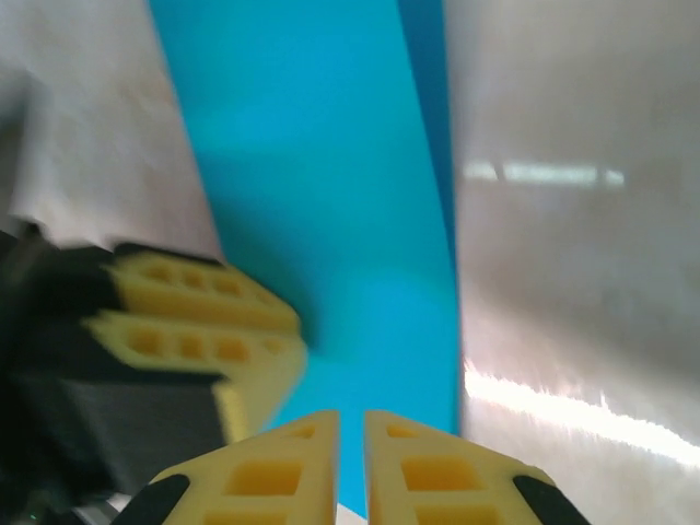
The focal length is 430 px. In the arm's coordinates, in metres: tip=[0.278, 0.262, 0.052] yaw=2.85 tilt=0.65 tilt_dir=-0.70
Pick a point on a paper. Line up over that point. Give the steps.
Paper: at (329, 197)
Where the gripper would land: (438, 357)
Gap right in the image: about -0.039 m
Gap up in the image: about 0.047 m
Image right, in the arm's axes = (cos(yaw), sin(yaw)) = (cos(2.85), sin(2.85)) = (-0.958, 0.287)
Image up, in the arm's axes = (-sin(yaw), cos(yaw)) = (-0.287, -0.958)
Move = gap right * image right + gap up * image up = -0.039 * (-0.958, 0.287) + 0.047 * (-0.287, -0.958) = (0.024, -0.056) m
New position = tip + move = (0.278, 0.262) + (0.024, -0.056) = (0.302, 0.206) m
Length of the move = sqrt(0.024^2 + (-0.056)^2) = 0.061 m
Lined up before moving (within 0.02 m)? 0.061 >= 0.02, so no
